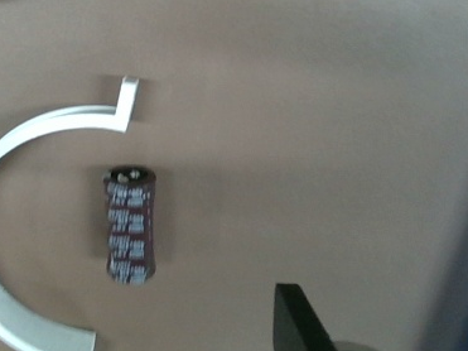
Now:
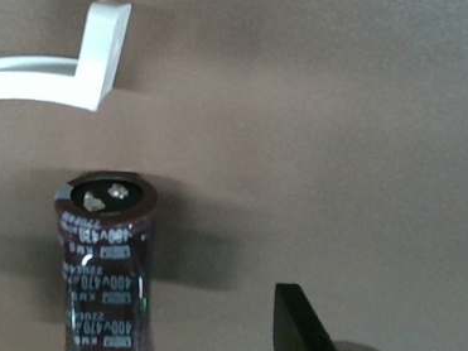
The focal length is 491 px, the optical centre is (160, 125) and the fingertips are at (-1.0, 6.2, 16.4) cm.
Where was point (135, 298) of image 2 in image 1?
[146, 227]
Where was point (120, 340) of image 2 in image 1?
[138, 251]
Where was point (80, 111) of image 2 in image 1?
[116, 133]
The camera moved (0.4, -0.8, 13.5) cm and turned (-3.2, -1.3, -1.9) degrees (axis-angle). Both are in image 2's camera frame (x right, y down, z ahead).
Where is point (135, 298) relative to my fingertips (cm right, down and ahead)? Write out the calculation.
Same point in image 1: (146, 227)
Lens distortion: small
Corrected for the turn = (146, 227) rotated by (3.2, 1.3, 1.9) degrees = (154, 198)
Shift in y = 198 - 298 = -100 px
Pixels from centre = 198 - 125 = 73 px
Depth = (focal length * move down - pixels from centre * move ahead) / shift = (491 * (-0.8) - 73 * 13.5) / (-100) = (-392.8 - 985.5) / (-100) = -1378.3 / (-100) = 13.8 cm
Right of the camera = (x - centre x) * depth / focal length = (135 - 160) * 13.8 / 491 = -0.7 cm
Down from the camera = (y - centre y) * depth / focal length = (298 - 125) * 13.8 / 491 = 4.9 cm
From the fingertips = (right, down, depth) - fingertips = (-0.7, 4.9, 13.8) - (-1.0, 6.2, 16.4) = (0.3, -1.3, -2.6) cm
Between the fingers? maybe
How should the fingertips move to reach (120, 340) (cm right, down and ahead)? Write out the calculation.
Same point in image 1: (138, 251)
Lens distortion: small
Corrected for the turn = (138, 251) rotated by (3.2, 1.3, 1.9) degrees = (146, 221)
Shift in y = 221 - 340 = -119 px
Pixels from centre = 221 - 125 = 96 px
Depth = (focal length * move down - pixels from centre * move ahead) / shift = (491 * (-0.8) - 96 * 13.5) / (-119) = (-392.8 - 1296) / (-119) = -1688.8 / (-119) = 14.2 cm
Right of the camera = (x - centre x) * depth / focal length = (120 - 160) * 14.2 / 491 = -1.2 cm
Down from the camera = (y - centre y) * depth / focal length = (340 - 125) * 14.2 / 491 = 6.2 cm
From the fingertips = (right, down, depth) - fingertips = (-1.2, 6.2, 14.2) - (-1.0, 6.2, 16.4) = (-0.2, 0.0, -2.2) cm
Between the fingers? yes
